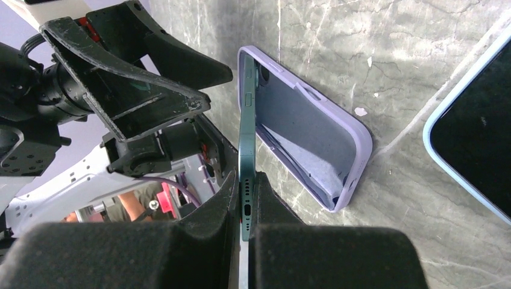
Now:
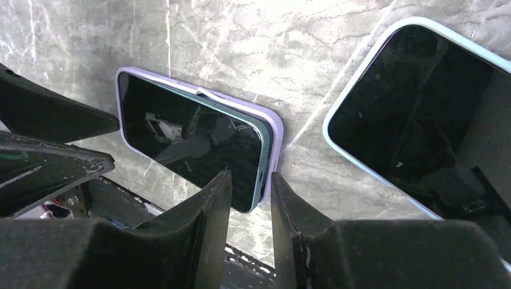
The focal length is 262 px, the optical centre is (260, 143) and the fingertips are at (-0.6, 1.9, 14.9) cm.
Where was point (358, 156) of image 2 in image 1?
[474, 181]
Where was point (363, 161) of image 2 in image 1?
[481, 191]
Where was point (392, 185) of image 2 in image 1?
out of view
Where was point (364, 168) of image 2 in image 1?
[483, 200]
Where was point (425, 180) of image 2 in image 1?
out of view
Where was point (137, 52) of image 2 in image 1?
[256, 36]
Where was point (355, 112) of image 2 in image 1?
[476, 116]
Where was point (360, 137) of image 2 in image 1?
[479, 155]
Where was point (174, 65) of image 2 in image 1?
[283, 48]
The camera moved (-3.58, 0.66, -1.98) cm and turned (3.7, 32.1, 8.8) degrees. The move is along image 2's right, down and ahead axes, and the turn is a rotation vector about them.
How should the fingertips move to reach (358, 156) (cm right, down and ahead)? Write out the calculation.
Match in image 1: (474, 181)
Lens distortion: small
With the camera's turn undone = (474, 181) rotated by (-3.7, -32.1, -8.8) degrees = (297, 172)
Parallax in x = 297 - 358 = -61 px
Pixels from centre = 297 - 260 = 37 px
Depth = (focal length * move right - pixels from centre * move ahead) / parallax = (262 * (-3.58) - 37 * (-1.98)) / (-61) = (-937.96 - (-73.26)) / (-61) = -864.7 / (-61) = 14.2 cm
Right of the camera = (x - centre x) * depth / focal length = (358 - 260) * 14.2 / 262 = 5.3 cm
Down from the camera = (y - centre y) * depth / focal length = (156 - 143) * 14.2 / 262 = 0.7 cm
From the fingertips = (right, down, depth) - fingertips = (5.3, 0.7, 14.2) - (-0.6, 1.9, 14.9) = (5.9, -1.2, -0.7) cm
Between the fingers? no
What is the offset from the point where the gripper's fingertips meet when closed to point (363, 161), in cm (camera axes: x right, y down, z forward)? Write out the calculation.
Match in image 1: (481, 191)
Lens distortion: small
With the camera's turn undone = (481, 191) rotated by (-3.7, -32.1, -8.8) degrees = (303, 179)
Parallax in x = 303 - 363 = -60 px
Pixels from centre = 303 - 260 = 43 px
Depth = (focal length * move right - pixels from centre * move ahead) / parallax = (262 * (-3.58) - 43 * (-1.98)) / (-60) = (-937.96 - (-85.14)) / (-60) = -852.82 / (-60) = 14.2 cm
Right of the camera = (x - centre x) * depth / focal length = (363 - 260) * 14.2 / 262 = 5.6 cm
Down from the camera = (y - centre y) * depth / focal length = (161 - 143) * 14.2 / 262 = 1.0 cm
From the fingertips = (right, down, depth) - fingertips = (5.6, 1.0, 14.2) - (-0.6, 1.9, 14.9) = (6.2, -0.9, -0.7) cm
Between the fingers? no
